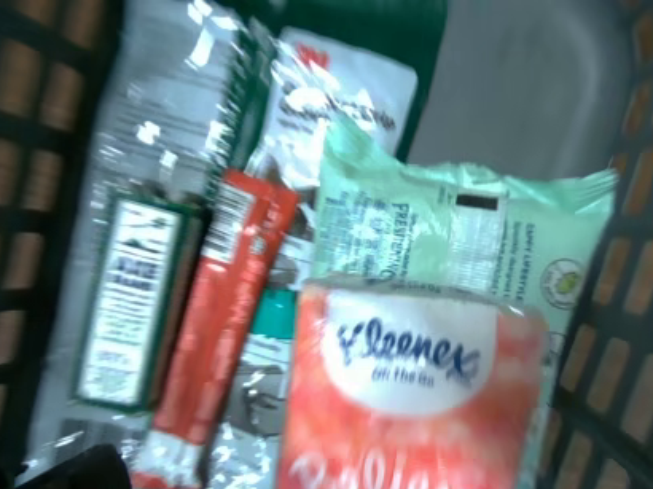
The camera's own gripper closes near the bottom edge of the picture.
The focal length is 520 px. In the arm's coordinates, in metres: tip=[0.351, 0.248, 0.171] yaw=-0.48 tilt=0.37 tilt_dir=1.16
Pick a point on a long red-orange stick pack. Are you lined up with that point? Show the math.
Long red-orange stick pack: at (214, 303)
Where the gripper would land: (403, 331)
Offset right in the picture ~ -0.082 m
Offset up in the picture ~ 0.015 m
Picture right, in the arm's axes = (cos(yaw), sin(yaw)) = (cos(-0.48), sin(-0.48)) = (0.887, -0.462)
Picture up, in the arm's axes = (-sin(yaw), cos(yaw)) = (0.462, 0.887)
Move = offset right * picture right + offset up * picture up = -0.082 * (0.887, -0.462) + 0.015 * (0.462, 0.887) = (-0.066, 0.051) m
Goal = tip + move = (0.351, 0.248) + (-0.066, 0.051) = (0.285, 0.299) m
Distance to move = sqrt((-0.066)**2 + 0.051**2) = 0.083 m
Lined up (within 0.02 m)? 0.083 >= 0.02, so no
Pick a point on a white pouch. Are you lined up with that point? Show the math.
White pouch: at (349, 88)
Where the gripper would land: (403, 331)
Offset right in the picture ~ -0.025 m
Offset up in the picture ~ 0.108 m
Picture right, in the arm's axes = (cos(yaw), sin(yaw)) = (cos(-0.48), sin(-0.48)) = (0.887, -0.462)
Picture up, in the arm's axes = (-sin(yaw), cos(yaw)) = (0.462, 0.887)
Move = offset right * picture right + offset up * picture up = -0.025 * (0.887, -0.462) + 0.108 * (0.462, 0.887) = (0.028, 0.107) m
Goal = tip + move = (0.351, 0.248) + (0.028, 0.107) = (0.379, 0.355) m
Distance to move = sqrt(0.028**2 + 0.107**2) = 0.111 m
Lined up (within 0.02 m)? 0.111 >= 0.02, so no
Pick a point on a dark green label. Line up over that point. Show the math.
Dark green label: at (134, 295)
Where the gripper would land: (403, 331)
Offset right in the picture ~ -0.108 m
Offset up in the picture ~ 0.019 m
Picture right, in the arm's axes = (cos(yaw), sin(yaw)) = (cos(-0.48), sin(-0.48)) = (0.887, -0.462)
Picture up, in the arm's axes = (-sin(yaw), cos(yaw)) = (0.462, 0.887)
Move = offset right * picture right + offset up * picture up = -0.108 * (0.887, -0.462) + 0.019 * (0.462, 0.887) = (-0.087, 0.067) m
Goal = tip + move = (0.351, 0.248) + (-0.087, 0.067) = (0.264, 0.315) m
Distance to move = sqrt((-0.087)**2 + 0.067**2) = 0.110 m
Lined up already (within 0.02 m)? 0.110 >= 0.02, so no
